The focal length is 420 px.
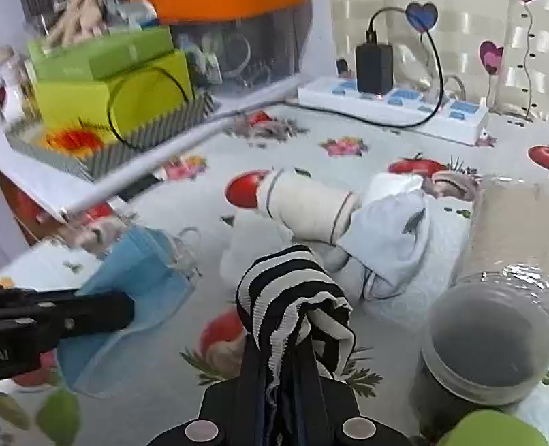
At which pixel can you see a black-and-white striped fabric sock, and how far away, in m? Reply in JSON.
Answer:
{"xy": [293, 306], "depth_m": 0.111}

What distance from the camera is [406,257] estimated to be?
25.9 centimetres

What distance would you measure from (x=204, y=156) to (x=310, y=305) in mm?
400

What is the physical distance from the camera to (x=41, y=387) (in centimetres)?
24.8

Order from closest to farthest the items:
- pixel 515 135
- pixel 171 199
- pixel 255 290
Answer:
pixel 255 290, pixel 171 199, pixel 515 135

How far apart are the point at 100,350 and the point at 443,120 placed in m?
0.44

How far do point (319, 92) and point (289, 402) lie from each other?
520 mm

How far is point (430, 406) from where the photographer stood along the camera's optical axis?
0.629 ft

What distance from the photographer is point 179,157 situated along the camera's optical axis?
49.4cm

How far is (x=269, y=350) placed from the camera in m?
0.10

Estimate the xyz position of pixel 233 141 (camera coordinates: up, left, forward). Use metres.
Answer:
(0.102, 0.051, 0.513)

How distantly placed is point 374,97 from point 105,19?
619 millimetres

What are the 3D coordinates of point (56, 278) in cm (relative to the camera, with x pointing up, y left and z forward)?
(-4.9, 19.8, 34.2)

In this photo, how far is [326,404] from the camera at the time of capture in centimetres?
8.7

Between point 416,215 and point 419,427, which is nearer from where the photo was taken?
point 419,427

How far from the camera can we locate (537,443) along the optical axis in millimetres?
129

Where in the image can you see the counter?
(139, 439)

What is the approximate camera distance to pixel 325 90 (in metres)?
0.56

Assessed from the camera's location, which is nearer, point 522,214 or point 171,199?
point 522,214
